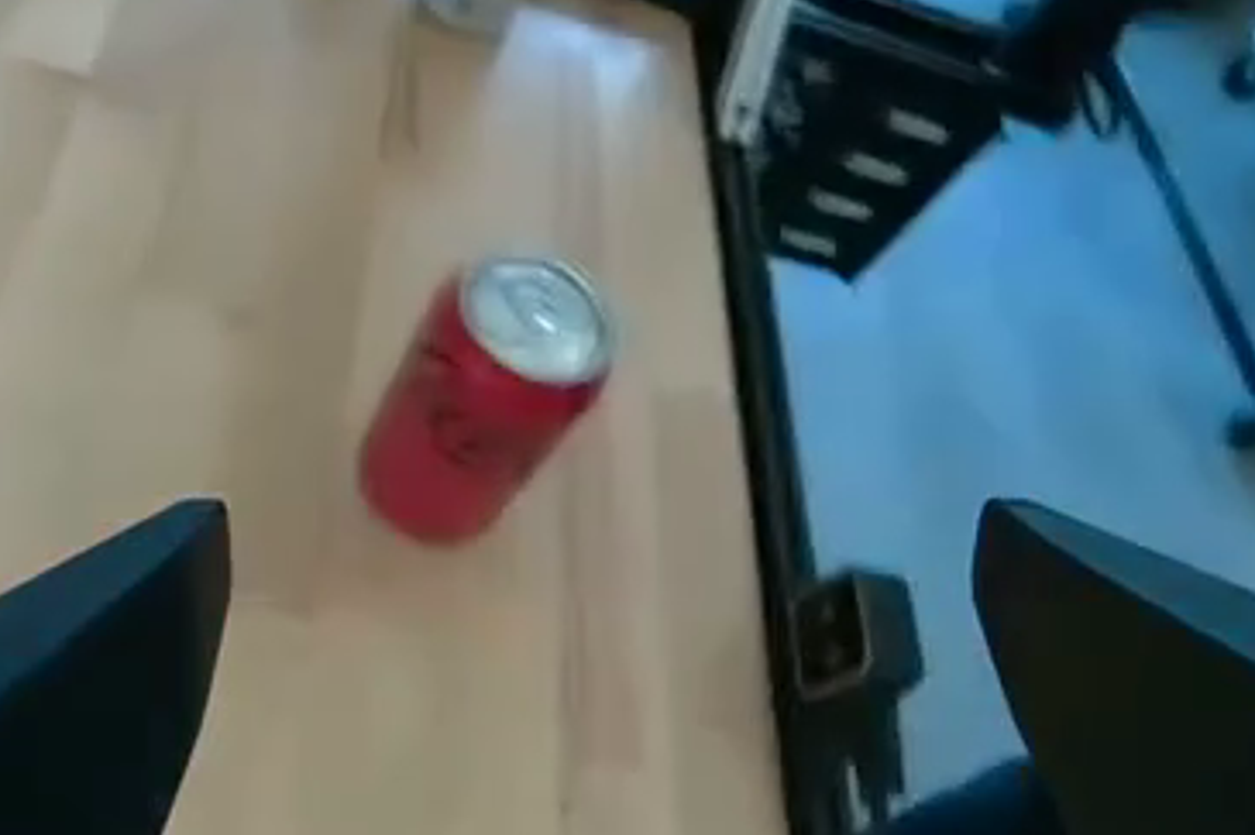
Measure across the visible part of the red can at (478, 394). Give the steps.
Physical size ≈ 5.9 cm
Edges: (407, 357), (560, 436)
Apparent size = √((560 - 407)² + (436 - 357)²) = 172 px
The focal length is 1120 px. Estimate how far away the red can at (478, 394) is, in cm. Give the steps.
Depth = focal length · physical size / apparent size = 1120 · 5.9 / 172 = 38.4 cm
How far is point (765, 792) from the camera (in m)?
0.434
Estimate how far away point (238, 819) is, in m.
0.365
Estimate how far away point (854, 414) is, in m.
1.736
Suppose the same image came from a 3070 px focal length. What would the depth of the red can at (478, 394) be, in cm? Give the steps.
Depth = focal length · physical size / apparent size = 3070 · 5.9 / 172 = 105.3 cm
